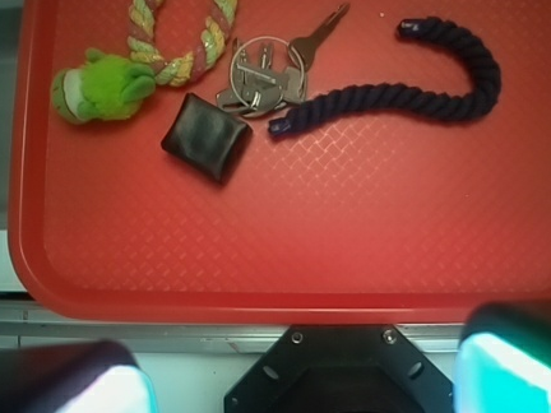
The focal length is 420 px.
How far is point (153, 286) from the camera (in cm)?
28.2
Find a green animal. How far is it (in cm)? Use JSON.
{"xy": [98, 86], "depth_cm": 26.3}
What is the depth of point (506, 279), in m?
0.286
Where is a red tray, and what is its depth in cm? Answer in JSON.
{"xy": [305, 263], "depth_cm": 28.4}
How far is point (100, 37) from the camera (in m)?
0.289
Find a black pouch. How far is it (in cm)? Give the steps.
Location: (207, 137)
Edges: (173, 121), (237, 155)
Span in pixels = sqrt((237 - 173)^2 + (155 - 121)^2) = 72 px
True span: about 4.6 cm
Distance = focal length * true span / span in pixels = 420 * 4.6 / 72 = 26.8 cm
